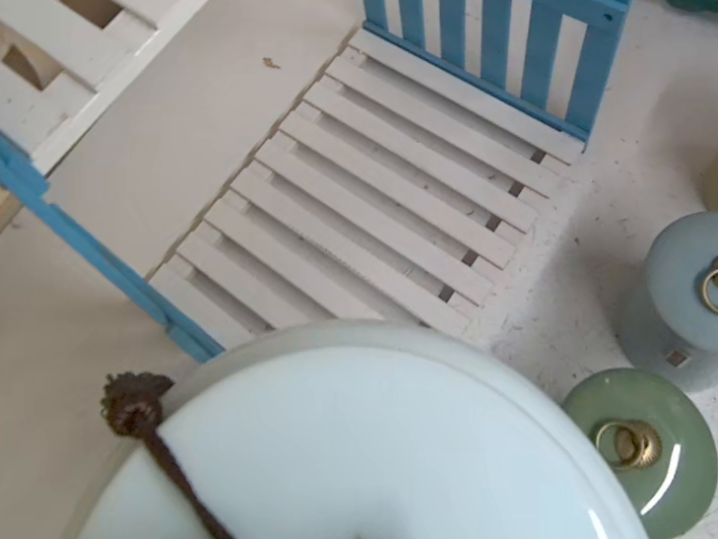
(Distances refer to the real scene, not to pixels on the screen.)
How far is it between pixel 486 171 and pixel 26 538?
1.317 ft

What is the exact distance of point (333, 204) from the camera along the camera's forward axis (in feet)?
1.64

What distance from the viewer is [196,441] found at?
108 mm

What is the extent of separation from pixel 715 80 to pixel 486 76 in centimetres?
18.0

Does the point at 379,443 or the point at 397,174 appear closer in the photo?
the point at 379,443

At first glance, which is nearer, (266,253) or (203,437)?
(203,437)

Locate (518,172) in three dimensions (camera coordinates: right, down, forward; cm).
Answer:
(11.8, -6.8, 48.8)

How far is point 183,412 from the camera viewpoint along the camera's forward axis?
109 millimetres

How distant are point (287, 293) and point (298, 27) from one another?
0.24m

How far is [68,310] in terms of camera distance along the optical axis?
0.51 m

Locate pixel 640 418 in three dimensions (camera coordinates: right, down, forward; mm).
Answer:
(142, 69, 342)

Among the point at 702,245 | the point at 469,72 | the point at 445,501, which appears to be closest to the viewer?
the point at 445,501

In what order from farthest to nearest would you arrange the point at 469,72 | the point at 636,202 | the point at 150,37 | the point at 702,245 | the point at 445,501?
1. the point at 469,72
2. the point at 636,202
3. the point at 702,245
4. the point at 150,37
5. the point at 445,501

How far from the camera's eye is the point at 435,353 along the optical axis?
11.7 centimetres

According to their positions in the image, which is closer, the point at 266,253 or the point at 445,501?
the point at 445,501

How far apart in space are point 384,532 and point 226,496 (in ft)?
0.08

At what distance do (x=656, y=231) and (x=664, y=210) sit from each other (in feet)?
0.06

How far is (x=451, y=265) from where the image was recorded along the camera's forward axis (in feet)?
1.55

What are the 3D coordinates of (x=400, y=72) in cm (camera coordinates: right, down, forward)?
(3.3, -15.3, 53.4)

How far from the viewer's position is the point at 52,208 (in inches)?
9.54

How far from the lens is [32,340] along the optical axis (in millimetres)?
503

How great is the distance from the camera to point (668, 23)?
1.769 ft

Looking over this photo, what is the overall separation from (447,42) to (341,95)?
9.5 cm
